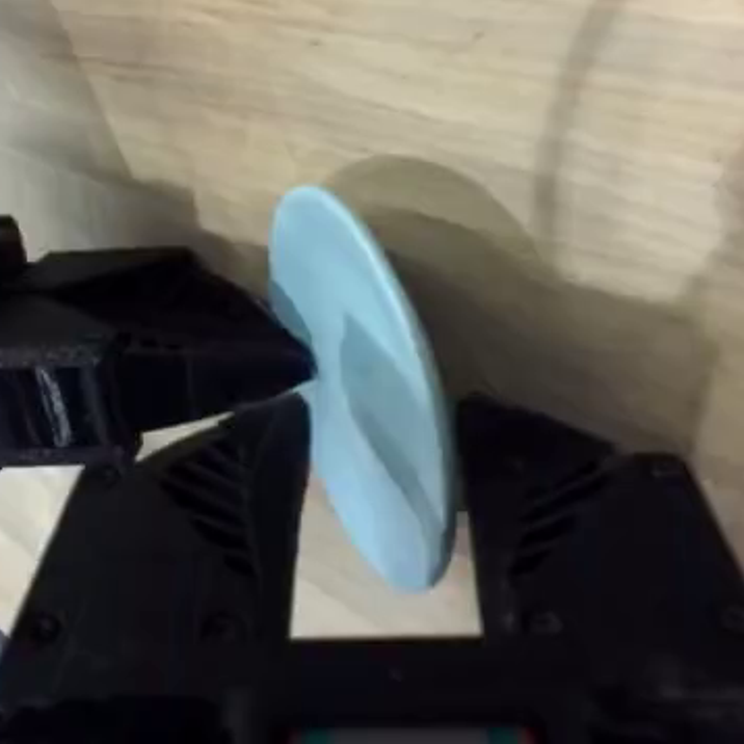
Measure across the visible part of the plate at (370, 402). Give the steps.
Real size: about 10.6 cm
Opposite edges: (314, 187), (422, 588)
Apparent size = sqrt((422 - 314)^2 + (588 - 187)^2) = 415 px
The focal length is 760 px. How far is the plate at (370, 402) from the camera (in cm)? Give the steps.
Depth = focal length * real size / apparent size = 760 * 10.6 / 415 = 19.4 cm
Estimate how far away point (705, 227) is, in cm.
16.7
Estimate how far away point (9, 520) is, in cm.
48.9
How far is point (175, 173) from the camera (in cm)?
26.4
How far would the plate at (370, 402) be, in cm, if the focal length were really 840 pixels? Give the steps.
Depth = focal length * real size / apparent size = 840 * 10.6 / 415 = 21.5 cm
